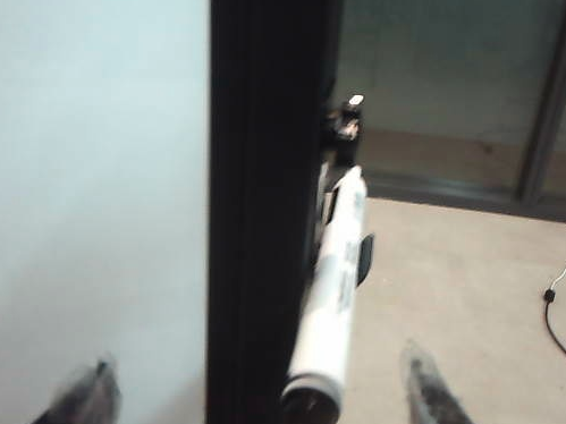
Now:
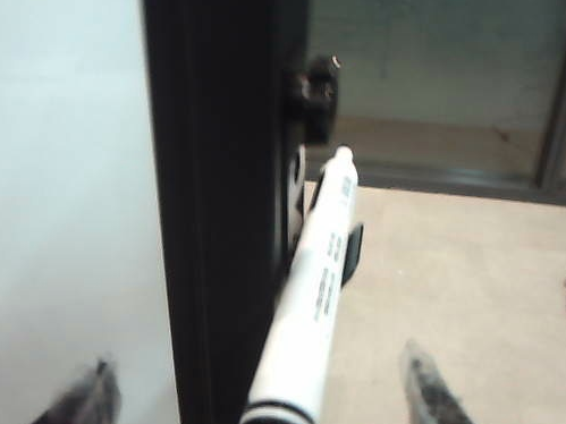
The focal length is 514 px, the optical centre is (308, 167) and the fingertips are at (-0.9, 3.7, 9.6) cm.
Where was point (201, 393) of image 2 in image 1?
[227, 381]
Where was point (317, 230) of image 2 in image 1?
[336, 238]
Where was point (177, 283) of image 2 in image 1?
[218, 279]
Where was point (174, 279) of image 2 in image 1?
[215, 275]
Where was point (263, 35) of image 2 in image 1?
[310, 84]
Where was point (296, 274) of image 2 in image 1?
[321, 275]
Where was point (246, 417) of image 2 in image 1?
[288, 388]
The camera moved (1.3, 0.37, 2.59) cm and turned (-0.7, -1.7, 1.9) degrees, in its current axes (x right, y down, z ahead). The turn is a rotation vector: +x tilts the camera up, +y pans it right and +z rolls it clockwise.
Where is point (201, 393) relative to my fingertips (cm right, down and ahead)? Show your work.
In image 1: (227, 381)
Lens distortion: small
Without the rotation = (227, 381) rotated by (0.7, 1.7, -1.9) degrees = (250, 375)
Parallax in x = 250 - 201 = 49 px
Pixels from centre = 250 - 308 = -58 px
Depth = (focal length * move right - pixels from centre * move ahead) / parallax = (514 * 1.3 - (-58) * 2.59) / 49 = (668.2 - (-150.22)) / 49 = 818.42 / 49 = 16.7 cm
Right of the camera = (x - centre x) * depth / focal length = (201 - 308) * 16.7 / 514 = -3.5 cm
Down from the camera = (y - centre y) * depth / focal length = (393 - 167) * 16.7 / 514 = 7.3 cm
Offset = (right, down, depth) - fingertips = (-3.5, 7.3, 16.7) - (-0.9, 3.7, 9.6) = (-2.6, 3.6, 7.1) cm
Between the fingers? no
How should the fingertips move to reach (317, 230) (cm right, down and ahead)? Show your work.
In image 1: (336, 238)
Lens distortion: small
Without the rotation = (336, 238) rotated by (0.7, 1.7, -1.9) degrees = (354, 231)
Parallax in x = 354 - 317 = 37 px
Pixels from centre = 354 - 308 = 46 px
Depth = (focal length * move right - pixels from centre * move ahead) / parallax = (514 * 1.3 - 46 * 2.59) / 37 = (668.2 - 119.14) / 37 = 549.06 / 37 = 14.8 cm
Right of the camera = (x - centre x) * depth / focal length = (317 - 308) * 14.8 / 514 = 0.3 cm
Down from the camera = (y - centre y) * depth / focal length = (230 - 167) * 14.8 / 514 = 1.8 cm
Offset = (right, down, depth) - fingertips = (0.3, 1.8, 14.8) - (-0.9, 3.7, 9.6) = (1.2, -1.9, 5.2) cm
Between the fingers? no
